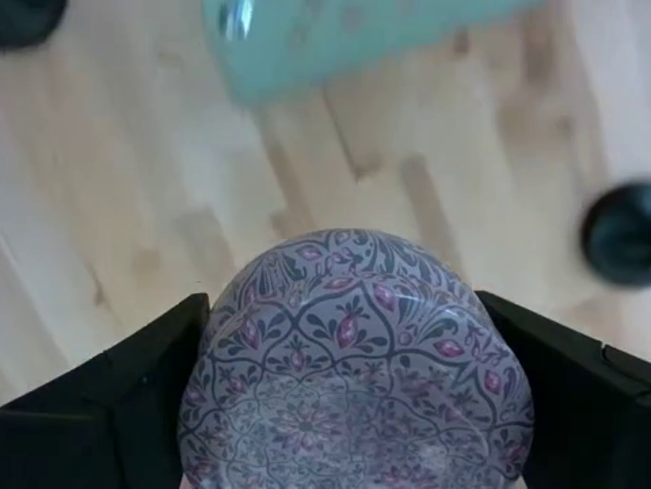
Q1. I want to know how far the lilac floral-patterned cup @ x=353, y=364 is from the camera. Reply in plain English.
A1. 73 millimeters, roughly.

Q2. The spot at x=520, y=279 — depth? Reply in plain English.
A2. Approximately 287 millimeters.

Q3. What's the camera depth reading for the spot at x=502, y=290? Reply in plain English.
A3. Maybe 289 millimeters.

